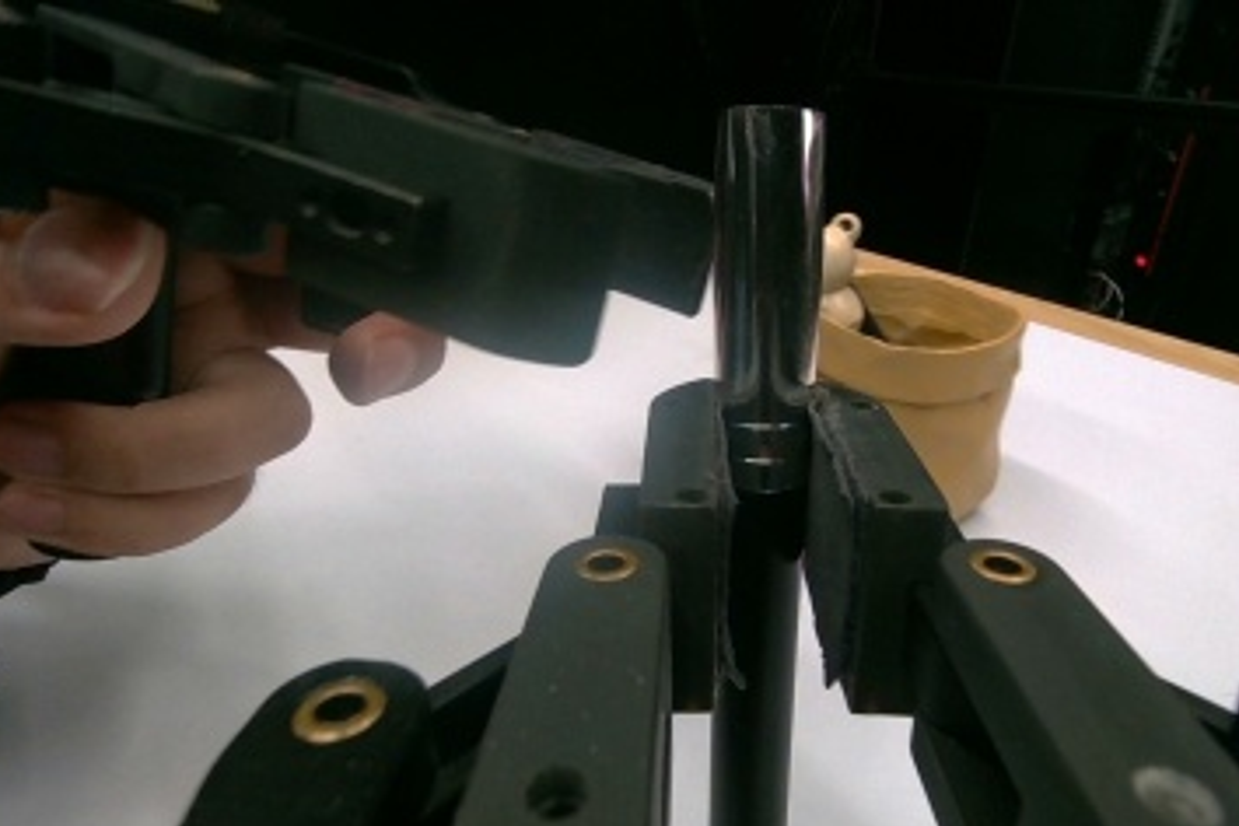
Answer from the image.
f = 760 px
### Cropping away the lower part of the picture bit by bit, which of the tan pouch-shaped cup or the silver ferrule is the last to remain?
the silver ferrule

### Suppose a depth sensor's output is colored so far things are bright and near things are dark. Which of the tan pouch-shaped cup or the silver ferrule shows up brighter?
the tan pouch-shaped cup

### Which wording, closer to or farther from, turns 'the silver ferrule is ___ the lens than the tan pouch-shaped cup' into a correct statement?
closer to

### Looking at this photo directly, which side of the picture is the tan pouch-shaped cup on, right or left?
right

